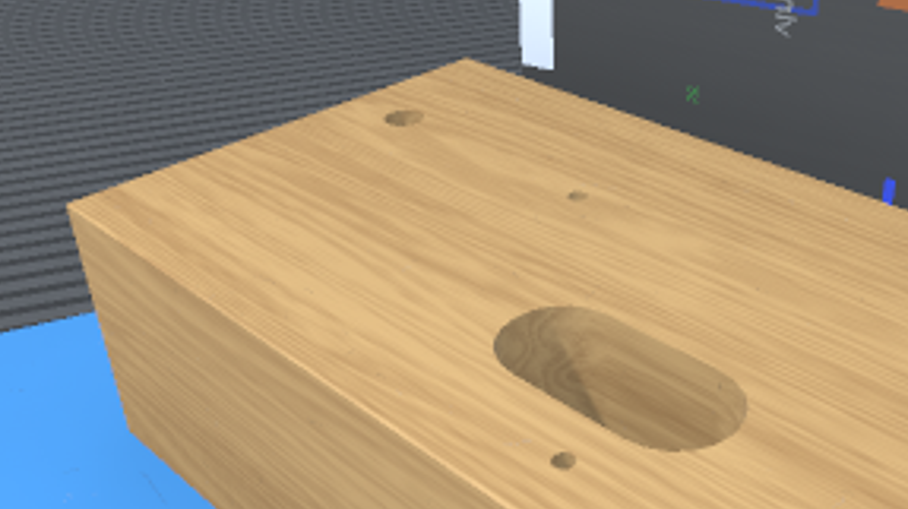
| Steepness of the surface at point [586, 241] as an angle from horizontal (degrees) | 0 |
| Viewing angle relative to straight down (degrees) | 60 |
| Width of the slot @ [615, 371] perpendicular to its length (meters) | 0.026 |
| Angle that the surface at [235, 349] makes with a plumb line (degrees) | 0 |
